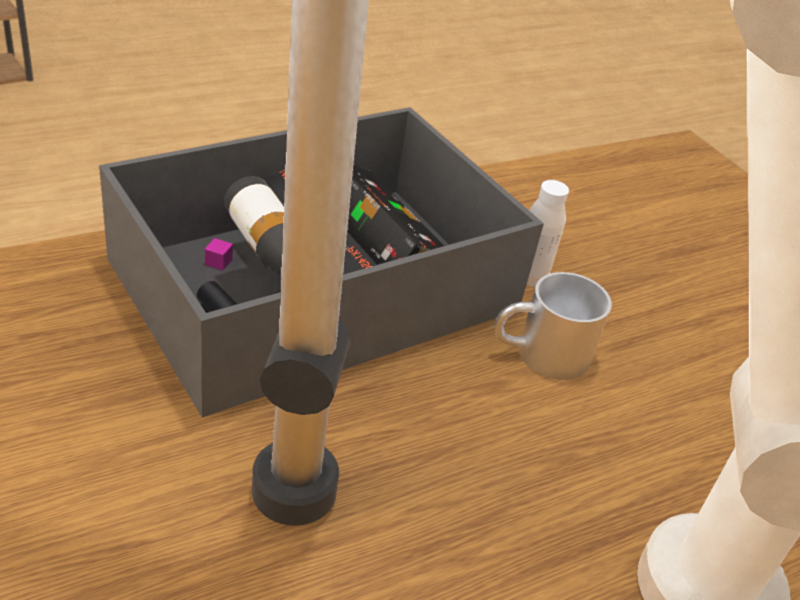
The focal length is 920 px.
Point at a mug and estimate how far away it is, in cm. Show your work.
Location: (554, 333)
Edge pixels: (532, 369), (568, 273)
Size in the image = √((568 - 532)² + (369 - 273)²) = 103 px
Real size ≈ 10.8 cm
Distance = focal length × real size / size in the image = 920 × 10.8 / 103 = 96.5 cm
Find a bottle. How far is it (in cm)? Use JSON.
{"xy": [258, 218], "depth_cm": 90.2}
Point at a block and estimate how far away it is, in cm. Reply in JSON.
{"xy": [218, 254], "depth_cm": 100.0}
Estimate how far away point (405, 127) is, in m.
1.120
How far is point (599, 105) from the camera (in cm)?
307.6
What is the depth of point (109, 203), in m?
0.935
